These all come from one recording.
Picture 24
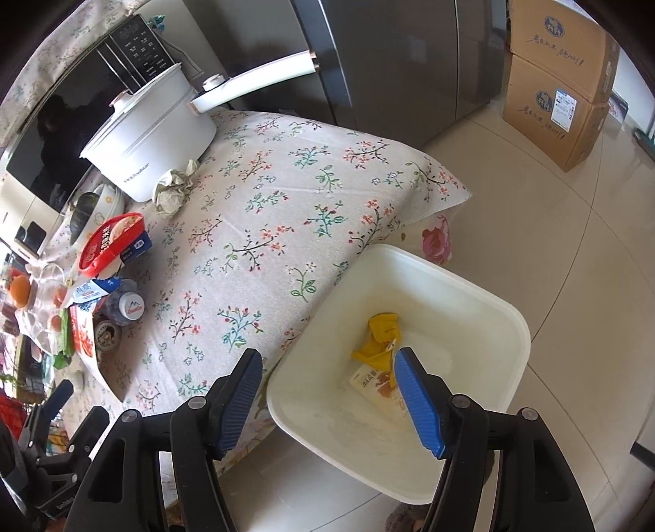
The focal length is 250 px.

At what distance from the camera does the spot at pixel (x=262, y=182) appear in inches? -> 11
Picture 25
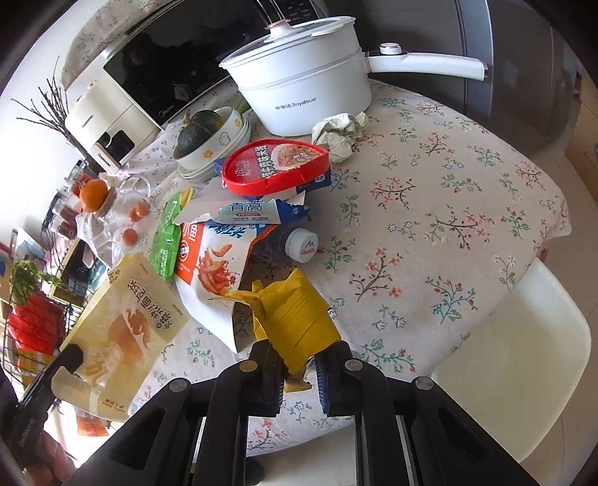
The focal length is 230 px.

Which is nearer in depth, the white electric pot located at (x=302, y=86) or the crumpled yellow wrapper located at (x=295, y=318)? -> crumpled yellow wrapper
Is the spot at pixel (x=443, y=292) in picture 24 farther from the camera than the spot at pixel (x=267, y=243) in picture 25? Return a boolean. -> True
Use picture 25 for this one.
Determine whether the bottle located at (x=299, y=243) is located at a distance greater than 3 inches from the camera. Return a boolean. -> True
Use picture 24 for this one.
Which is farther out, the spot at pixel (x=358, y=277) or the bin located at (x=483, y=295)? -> spot at pixel (x=358, y=277)
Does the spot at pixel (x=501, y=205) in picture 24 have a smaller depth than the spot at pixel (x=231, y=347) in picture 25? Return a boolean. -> False
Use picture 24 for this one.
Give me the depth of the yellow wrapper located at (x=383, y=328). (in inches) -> 17
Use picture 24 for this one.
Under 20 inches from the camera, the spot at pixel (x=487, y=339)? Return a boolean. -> True
